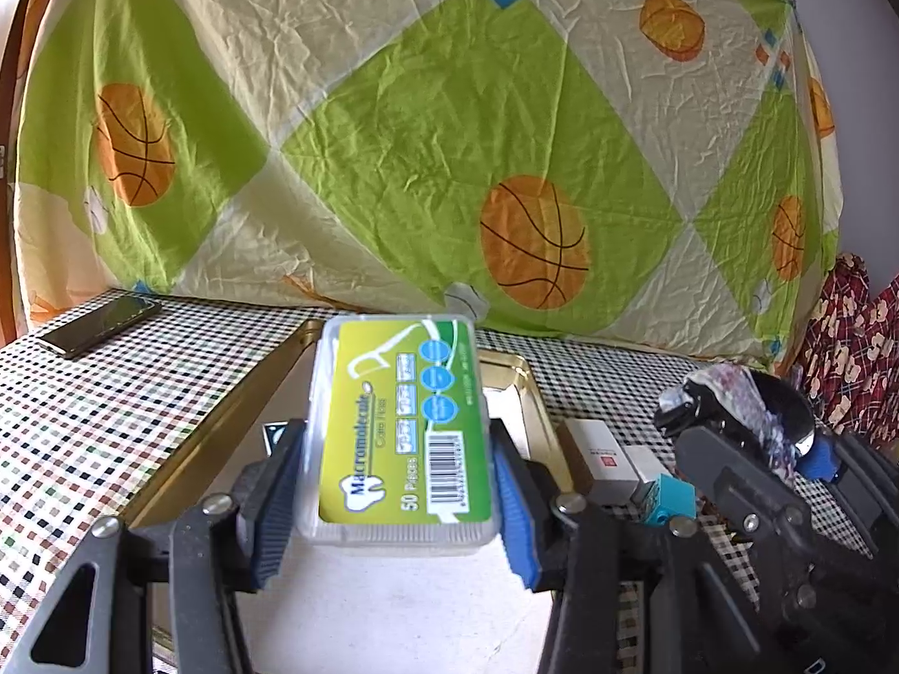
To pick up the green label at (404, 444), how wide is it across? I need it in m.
Close to 0.042 metres.
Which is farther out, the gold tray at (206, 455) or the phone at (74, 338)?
That's the phone.
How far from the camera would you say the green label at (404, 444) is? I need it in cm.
Looks like 10.0 centimetres.
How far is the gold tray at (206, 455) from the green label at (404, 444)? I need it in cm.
The distance is about 14.8 centimetres.
